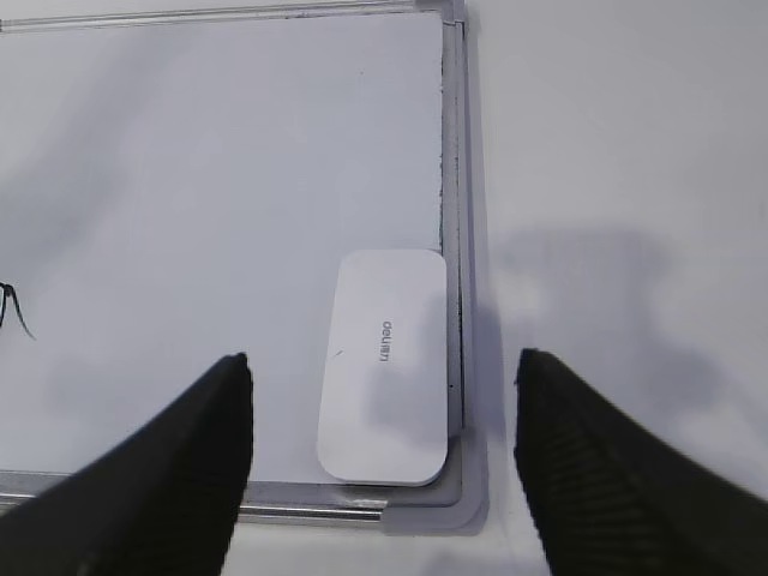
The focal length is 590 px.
width of the white eraser (cm) = 6.2
the white eraser depth value (cm) = 29.9
